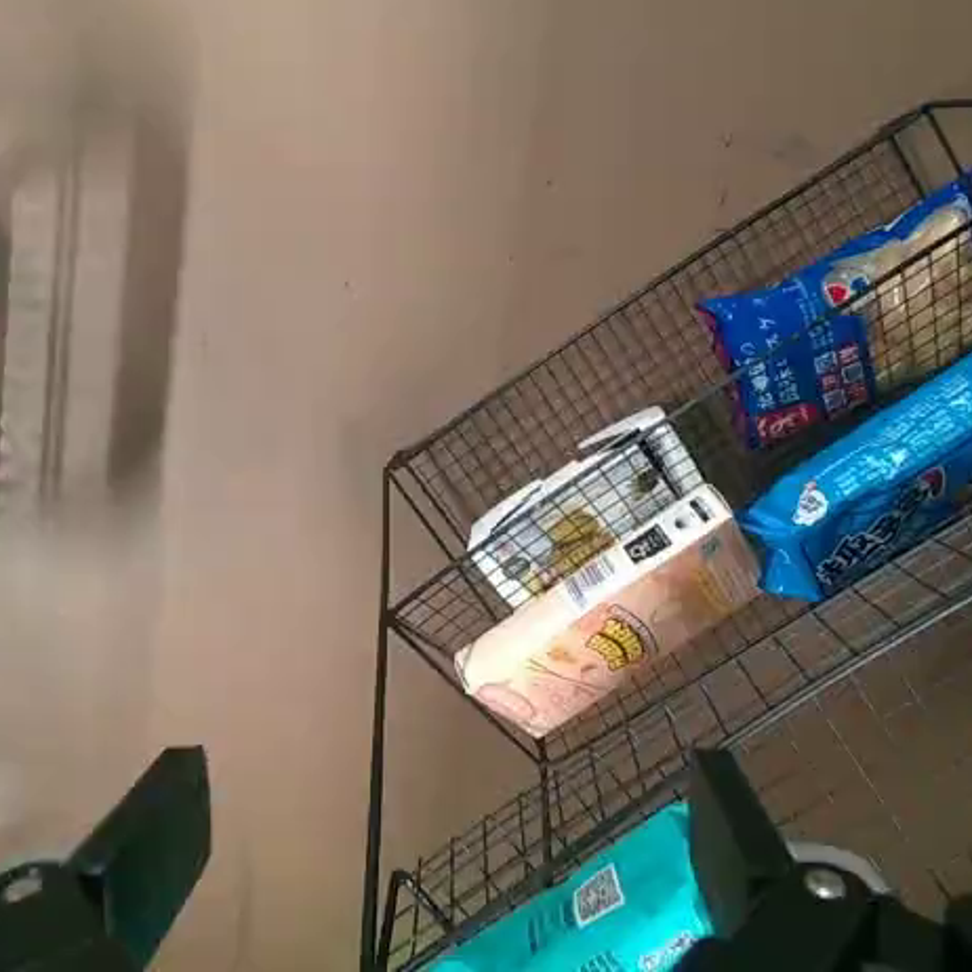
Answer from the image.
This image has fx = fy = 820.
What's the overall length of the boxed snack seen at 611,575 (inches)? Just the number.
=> 5.9
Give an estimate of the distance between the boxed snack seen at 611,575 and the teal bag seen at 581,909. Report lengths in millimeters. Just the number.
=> 180
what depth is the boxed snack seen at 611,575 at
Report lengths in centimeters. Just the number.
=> 39.1
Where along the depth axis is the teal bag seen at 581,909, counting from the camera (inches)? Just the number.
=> 9.1
